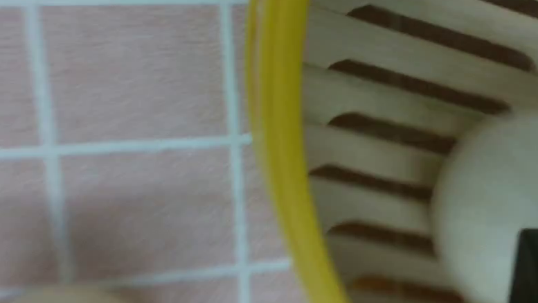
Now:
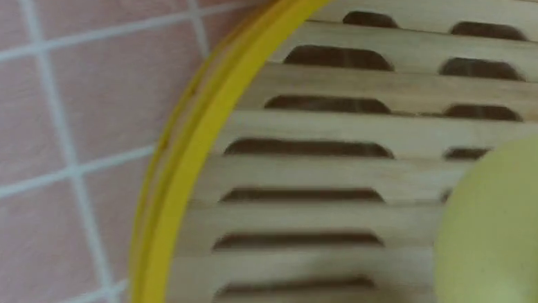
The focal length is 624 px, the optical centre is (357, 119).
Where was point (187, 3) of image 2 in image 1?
out of view
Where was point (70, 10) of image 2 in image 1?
out of view
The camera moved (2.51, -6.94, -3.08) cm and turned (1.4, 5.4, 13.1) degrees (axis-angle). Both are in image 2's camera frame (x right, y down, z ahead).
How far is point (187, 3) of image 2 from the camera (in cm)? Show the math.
Match in image 1: out of view, so can't triangulate
Estimated depth ≈ 19.2 cm
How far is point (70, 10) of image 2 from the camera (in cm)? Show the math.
Match in image 1: out of view, so can't triangulate
Estimated depth ≈ 18.2 cm
